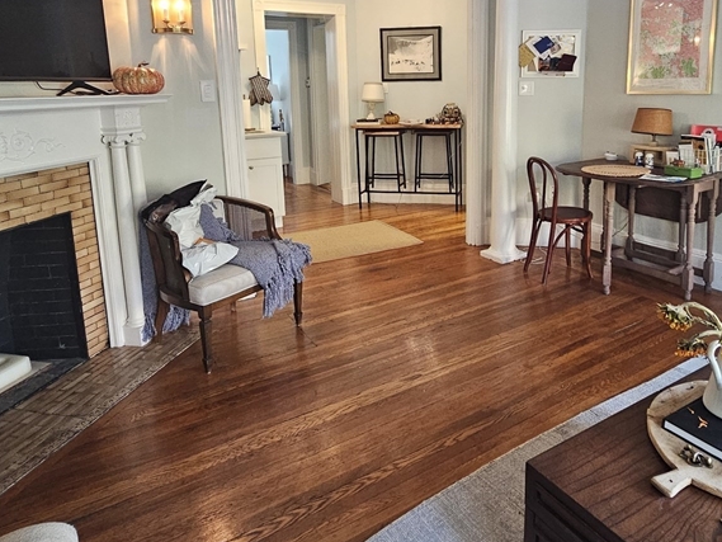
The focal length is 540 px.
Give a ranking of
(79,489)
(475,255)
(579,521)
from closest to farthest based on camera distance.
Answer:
(579,521) → (79,489) → (475,255)

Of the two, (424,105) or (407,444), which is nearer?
(407,444)

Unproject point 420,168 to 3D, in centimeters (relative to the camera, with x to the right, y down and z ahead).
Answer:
(72, -122, 610)

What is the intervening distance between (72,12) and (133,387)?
5.73ft

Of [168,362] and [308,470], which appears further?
[168,362]

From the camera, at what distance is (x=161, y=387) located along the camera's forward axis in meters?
2.66

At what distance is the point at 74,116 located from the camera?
2518mm

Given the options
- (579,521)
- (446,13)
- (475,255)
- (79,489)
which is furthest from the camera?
(446,13)

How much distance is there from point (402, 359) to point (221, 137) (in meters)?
1.72

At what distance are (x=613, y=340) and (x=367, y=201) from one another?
3.86 m

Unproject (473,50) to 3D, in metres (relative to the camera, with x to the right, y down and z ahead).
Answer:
(0.91, -1.78, 4.04)

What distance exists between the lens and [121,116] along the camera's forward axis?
2.70 m

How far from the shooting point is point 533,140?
4.05 metres

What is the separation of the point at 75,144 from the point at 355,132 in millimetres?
3806

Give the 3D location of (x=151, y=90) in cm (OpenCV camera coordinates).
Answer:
(-105, -93, 274)

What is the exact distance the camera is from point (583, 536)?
47.0 inches

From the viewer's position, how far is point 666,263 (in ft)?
11.2

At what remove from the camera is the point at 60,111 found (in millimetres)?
2421

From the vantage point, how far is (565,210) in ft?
11.7

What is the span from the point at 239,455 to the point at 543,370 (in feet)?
4.54

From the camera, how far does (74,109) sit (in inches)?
97.8

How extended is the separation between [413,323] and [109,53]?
7.10 ft

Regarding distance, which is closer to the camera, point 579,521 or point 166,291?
point 579,521
